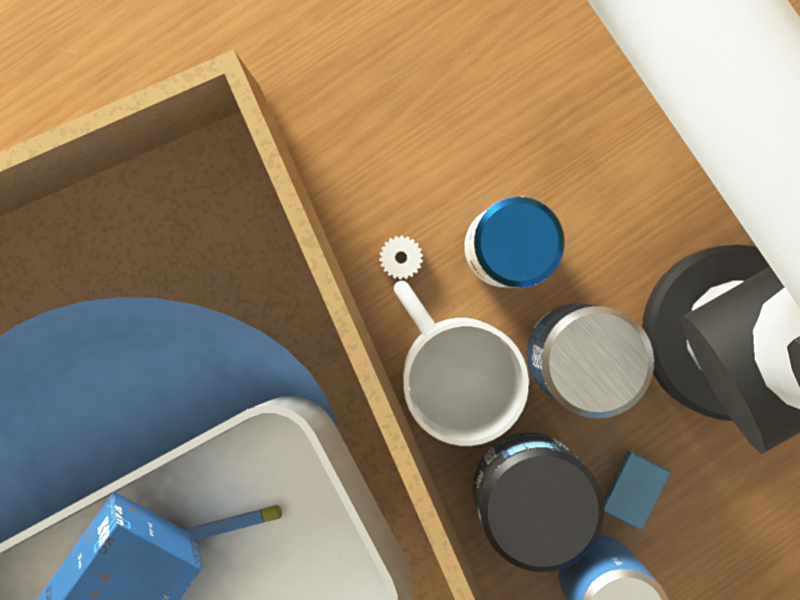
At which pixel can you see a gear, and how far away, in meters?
(410,253), 1.044 meters

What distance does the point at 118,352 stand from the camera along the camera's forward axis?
91.9 centimetres

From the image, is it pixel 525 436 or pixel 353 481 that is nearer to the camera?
pixel 353 481

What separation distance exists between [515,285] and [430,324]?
0.084 meters

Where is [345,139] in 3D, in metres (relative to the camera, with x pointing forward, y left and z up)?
(1.058, 0.036, 0.106)

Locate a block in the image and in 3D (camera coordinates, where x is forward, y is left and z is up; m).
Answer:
(635, 489), at (1.043, -0.153, -0.124)

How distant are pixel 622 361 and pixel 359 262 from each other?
0.208 m

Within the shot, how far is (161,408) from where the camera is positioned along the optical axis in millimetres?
944

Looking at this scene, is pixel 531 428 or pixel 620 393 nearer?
pixel 620 393

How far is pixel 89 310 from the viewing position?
0.881 metres

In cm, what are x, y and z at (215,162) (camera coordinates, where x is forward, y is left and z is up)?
(105.5, 12.2, 9.1)

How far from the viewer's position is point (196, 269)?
3.465 ft

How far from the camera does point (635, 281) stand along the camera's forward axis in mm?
1059

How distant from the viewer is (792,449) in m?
1.061

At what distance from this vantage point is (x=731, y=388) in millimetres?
848

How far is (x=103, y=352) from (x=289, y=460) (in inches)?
4.87

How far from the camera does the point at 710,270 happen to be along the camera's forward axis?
1024 millimetres

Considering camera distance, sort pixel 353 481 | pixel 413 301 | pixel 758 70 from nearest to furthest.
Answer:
1. pixel 758 70
2. pixel 353 481
3. pixel 413 301

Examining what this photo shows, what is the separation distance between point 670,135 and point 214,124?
301mm
